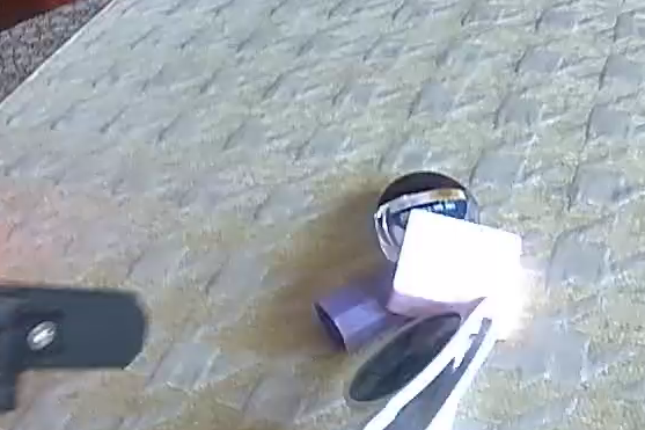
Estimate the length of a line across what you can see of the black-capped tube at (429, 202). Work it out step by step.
Physical size ≈ 3.9 cm
Endpoints: (374, 232), (462, 185)
Size in pixels = sqrt((462 - 374)^2 + (232 - 185)^2) = 100 px
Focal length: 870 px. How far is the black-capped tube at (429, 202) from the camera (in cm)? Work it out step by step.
Distance from the camera = focal length * physical size / size in pixels = 870 * 3.9 / 100 = 33.9 cm
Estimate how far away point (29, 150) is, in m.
0.47
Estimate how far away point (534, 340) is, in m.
0.29
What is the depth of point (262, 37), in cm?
50.7
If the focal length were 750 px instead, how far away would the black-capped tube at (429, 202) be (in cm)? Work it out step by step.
Distance from the camera = focal length * physical size / size in pixels = 750 * 3.9 / 100 = 29.2 cm
